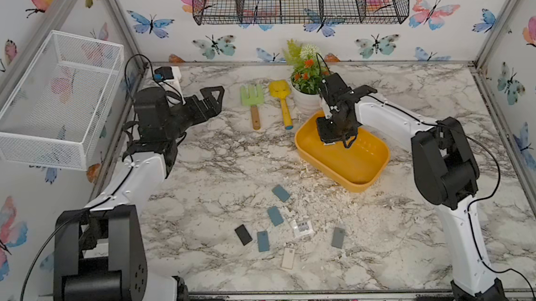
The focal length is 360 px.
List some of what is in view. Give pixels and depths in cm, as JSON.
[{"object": "dark grey eraser", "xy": [242, 234], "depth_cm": 86.8}, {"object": "green garden fork wooden handle", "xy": [252, 97], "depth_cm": 114.6}, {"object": "yellow toy shovel", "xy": [280, 89], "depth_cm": 113.6}]
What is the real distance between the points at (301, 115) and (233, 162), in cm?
25.1
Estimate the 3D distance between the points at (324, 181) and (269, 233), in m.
0.197
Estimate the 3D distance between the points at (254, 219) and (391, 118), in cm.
44.7
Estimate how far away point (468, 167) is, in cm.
60.8
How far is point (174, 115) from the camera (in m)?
0.756
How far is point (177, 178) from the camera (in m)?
0.966
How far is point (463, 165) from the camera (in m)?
0.605
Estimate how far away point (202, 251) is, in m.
0.848
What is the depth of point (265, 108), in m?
1.117
